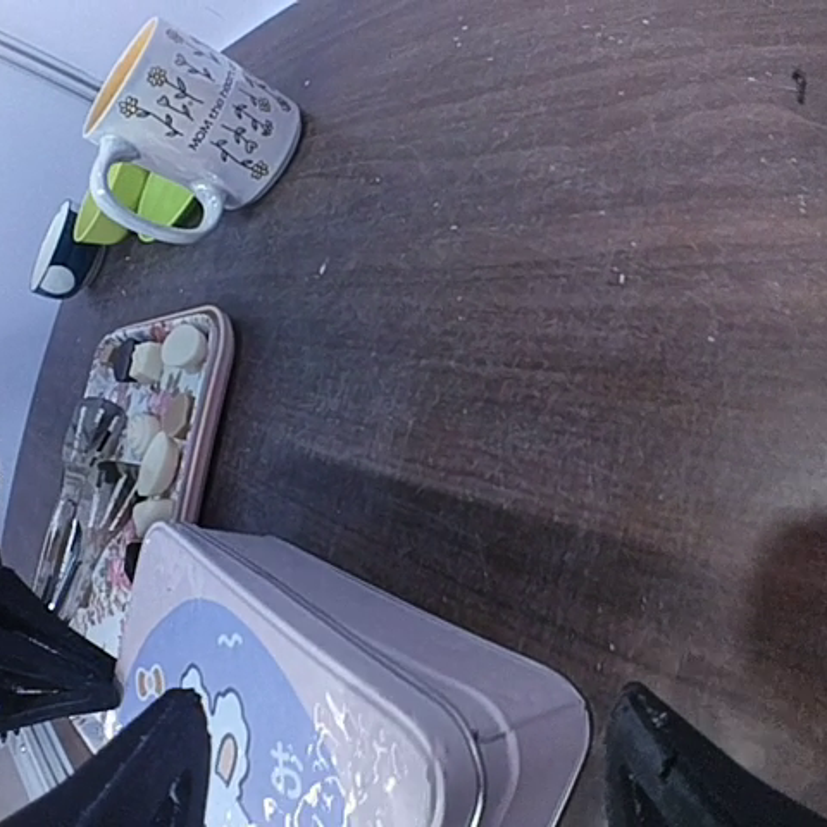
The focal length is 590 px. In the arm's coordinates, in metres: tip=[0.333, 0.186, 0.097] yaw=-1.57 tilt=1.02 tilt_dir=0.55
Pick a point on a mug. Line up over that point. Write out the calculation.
Mug: at (176, 111)
Going straight down, the gripper lands at: (594, 680)
Offset right in the image ≈ -0.150 m
Offset up in the image ≈ 0.282 m
Image right, in the arm's axes = (cos(yaw), sin(yaw)) = (cos(-1.57), sin(-1.57)) = (0.001, -1.000)
Image up, in the arm's axes = (-sin(yaw), cos(yaw)) = (1.000, 0.001)
Move = offset right × image right + offset up × image up = -0.150 × (0.001, -1.000) + 0.282 × (1.000, 0.001) = (0.282, 0.150) m
Target = tip + move = (0.333, 0.186) + (0.282, 0.150) = (0.615, 0.336) m
Distance to move = √(0.282² + 0.150²) = 0.319 m
Already lined up (within 0.02 m)? 0.319 ≥ 0.02, so no
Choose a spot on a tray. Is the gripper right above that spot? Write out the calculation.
Tray: at (97, 612)
Going straight down, the gripper lands at: (594, 680)
Offset right in the image ≈ -0.353 m
Offset up in the image ≈ 0.026 m
Image right, in the arm's axes = (cos(yaw), sin(yaw)) = (cos(-1.57), sin(-1.57)) = (0.001, -1.000)
Image up, in the arm's axes = (-sin(yaw), cos(yaw)) = (1.000, 0.001)
Move = offset right × image right + offset up × image up = -0.353 × (0.001, -1.000) + 0.026 × (1.000, 0.001) = (0.026, 0.353) m
Target = tip + move = (0.333, 0.186) + (0.026, 0.353) = (0.359, 0.539) m
Distance to move = √(0.026² + 0.353²) = 0.354 m
Lined up (within 0.02 m)? 0.354 ≥ 0.02, so no
